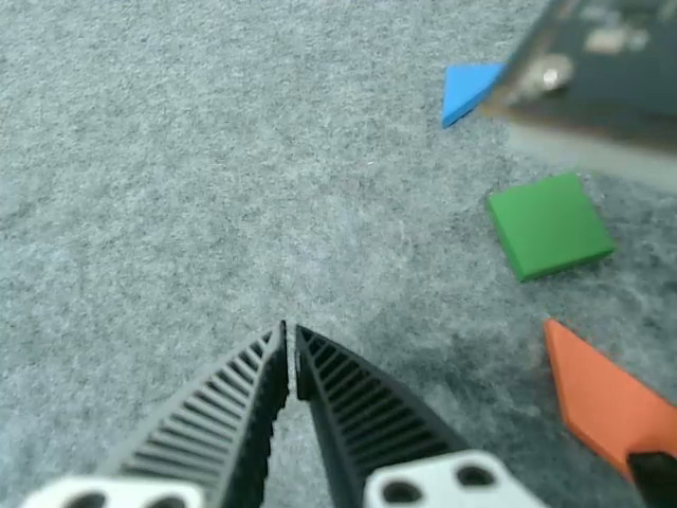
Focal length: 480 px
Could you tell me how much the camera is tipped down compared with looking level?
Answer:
~59 degrees.
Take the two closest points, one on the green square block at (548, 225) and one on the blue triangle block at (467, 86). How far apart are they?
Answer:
~0.050 metres.
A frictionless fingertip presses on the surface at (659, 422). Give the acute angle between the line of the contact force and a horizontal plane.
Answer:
~85 degrees.
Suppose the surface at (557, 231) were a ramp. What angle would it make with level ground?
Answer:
~6 degrees.
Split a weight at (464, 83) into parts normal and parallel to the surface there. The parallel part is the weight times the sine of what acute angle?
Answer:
~2 degrees.
